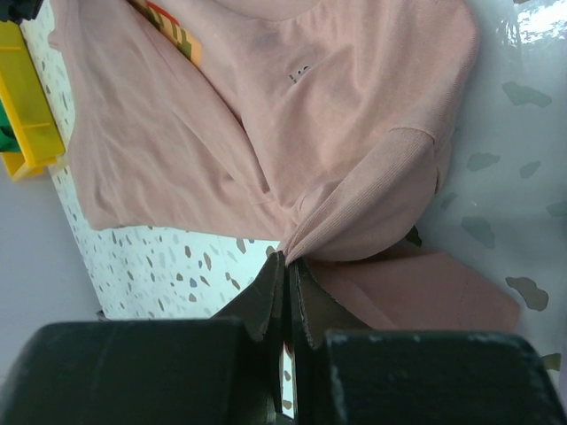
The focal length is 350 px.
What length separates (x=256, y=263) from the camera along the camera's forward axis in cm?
30.7

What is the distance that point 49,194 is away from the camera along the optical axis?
76.8cm

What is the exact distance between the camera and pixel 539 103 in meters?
0.135

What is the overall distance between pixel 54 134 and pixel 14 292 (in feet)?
1.224

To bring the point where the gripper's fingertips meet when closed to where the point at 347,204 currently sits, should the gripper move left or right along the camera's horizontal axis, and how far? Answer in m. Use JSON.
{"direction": "right", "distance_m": 0.024}

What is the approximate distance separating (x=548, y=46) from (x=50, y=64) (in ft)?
2.045

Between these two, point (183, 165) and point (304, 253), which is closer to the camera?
point (304, 253)

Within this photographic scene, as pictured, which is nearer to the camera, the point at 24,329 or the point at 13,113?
the point at 13,113

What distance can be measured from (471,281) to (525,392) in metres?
0.157

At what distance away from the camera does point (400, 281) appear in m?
0.163

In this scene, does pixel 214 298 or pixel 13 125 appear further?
pixel 13 125

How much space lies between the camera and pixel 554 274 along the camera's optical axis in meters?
0.151

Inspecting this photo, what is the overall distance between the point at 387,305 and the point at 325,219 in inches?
2.02

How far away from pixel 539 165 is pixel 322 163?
102 mm

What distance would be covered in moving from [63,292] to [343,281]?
83.7cm

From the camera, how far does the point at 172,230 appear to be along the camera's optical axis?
0.404 metres

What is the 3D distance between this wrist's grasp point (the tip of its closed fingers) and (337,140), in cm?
7.6

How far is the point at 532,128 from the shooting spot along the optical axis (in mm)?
140

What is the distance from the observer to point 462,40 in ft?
0.462

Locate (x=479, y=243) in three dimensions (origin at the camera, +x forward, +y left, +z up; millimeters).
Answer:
(169, -92, -12)

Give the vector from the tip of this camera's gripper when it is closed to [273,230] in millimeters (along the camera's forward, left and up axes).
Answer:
(112, 11, 8)

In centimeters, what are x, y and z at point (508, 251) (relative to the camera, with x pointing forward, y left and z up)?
(16.0, -10.2, -1.6)

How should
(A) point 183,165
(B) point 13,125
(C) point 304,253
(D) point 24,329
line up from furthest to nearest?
(D) point 24,329
(B) point 13,125
(A) point 183,165
(C) point 304,253

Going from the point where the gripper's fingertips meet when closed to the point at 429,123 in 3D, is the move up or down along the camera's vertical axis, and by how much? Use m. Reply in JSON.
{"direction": "up", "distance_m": 0.056}

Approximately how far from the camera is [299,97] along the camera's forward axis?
190 millimetres

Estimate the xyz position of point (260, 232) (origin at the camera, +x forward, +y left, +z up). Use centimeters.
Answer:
(27.6, 2.3, -1.1)

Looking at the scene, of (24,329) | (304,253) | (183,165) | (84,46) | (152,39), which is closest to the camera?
(304,253)
